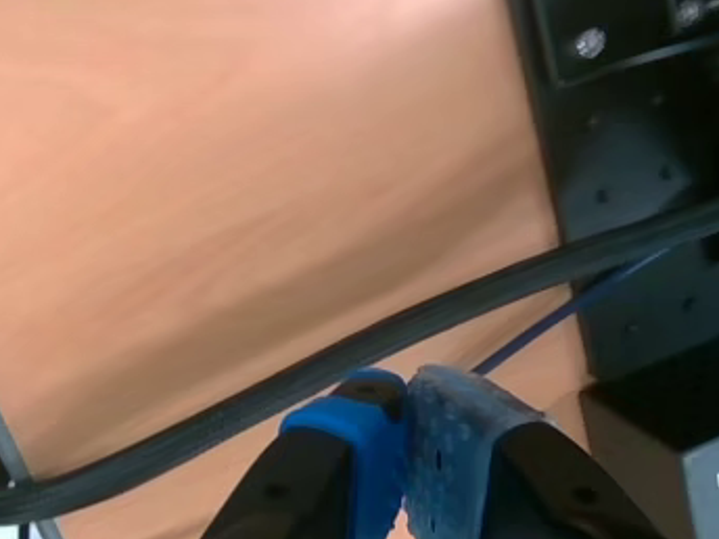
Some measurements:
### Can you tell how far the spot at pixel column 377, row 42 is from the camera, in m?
0.319 m

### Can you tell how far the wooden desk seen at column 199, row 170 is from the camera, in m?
0.309 m

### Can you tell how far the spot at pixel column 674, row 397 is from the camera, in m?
0.336 m

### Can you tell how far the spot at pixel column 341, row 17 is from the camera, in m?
0.314 m

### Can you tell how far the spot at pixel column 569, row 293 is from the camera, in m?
0.359 m

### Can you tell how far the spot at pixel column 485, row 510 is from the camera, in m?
0.104 m

